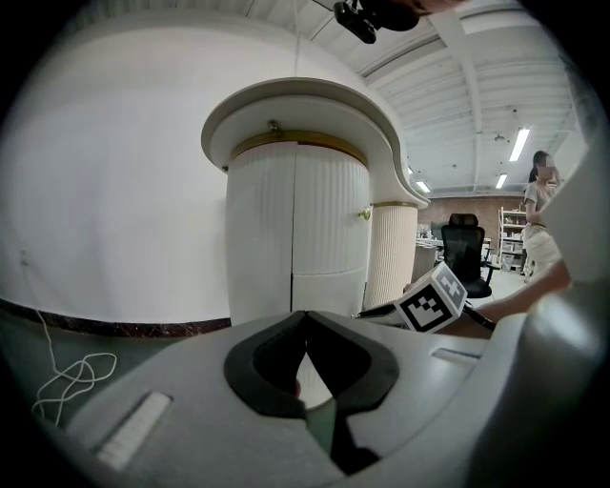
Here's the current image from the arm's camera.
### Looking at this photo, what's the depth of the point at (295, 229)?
0.228 m

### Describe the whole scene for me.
A wide fisheye view shows black gripper jaws in front of a white, ribbed piece of furniture with a curved top and gold-coloured trim. To the right are a cube with black-and-white markers, a black office chair, shelves and a person standing in the background. A white cable lies on the floor to the left, near a plain white wall.

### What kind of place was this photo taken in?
It looks like an indoor workspace or office with white walls and ceiling lights.

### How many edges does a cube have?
A cube has twelve edges.

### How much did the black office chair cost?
The photo doesn't show what the chair cost, so I can't tell.

